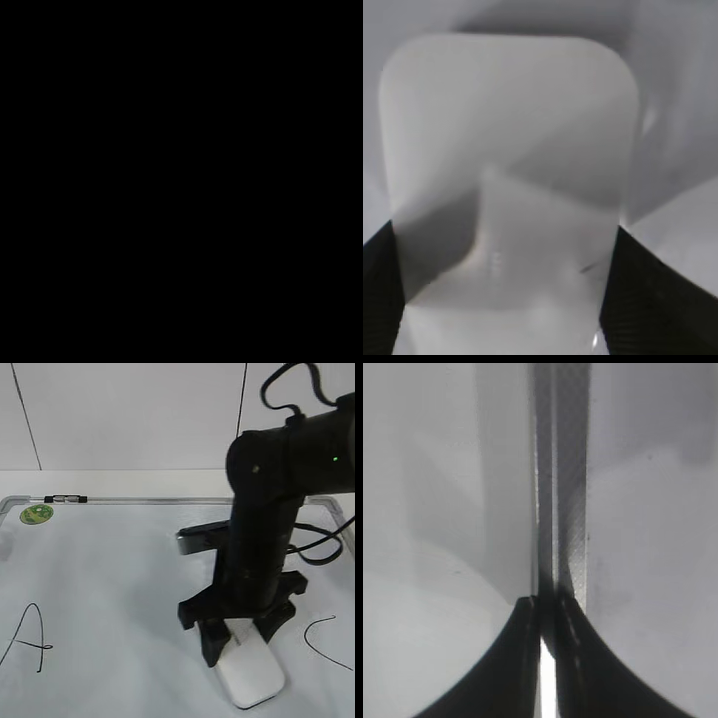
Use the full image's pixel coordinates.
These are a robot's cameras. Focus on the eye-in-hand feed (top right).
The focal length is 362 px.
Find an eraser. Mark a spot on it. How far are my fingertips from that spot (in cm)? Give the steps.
Where the fingertips would meet: at (499, 240), depth: about 12.1 cm
Eraser: at (509, 148), depth: about 9.0 cm
Forward = object depth - fingertip depth = 9.0 - 12.1 = -3.1 cm
Right of the fingertips: about 0.3 cm
Down from the fingertips: about -2.9 cm
Distance = sqrt(forward^2 + right^2 + down^2) = sqrt((-3.1)^2 + 0.3^2 + (-2.9)^2) = 4.3 cm
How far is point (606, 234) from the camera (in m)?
0.097
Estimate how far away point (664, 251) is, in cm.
12.3
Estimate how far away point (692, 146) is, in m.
0.102
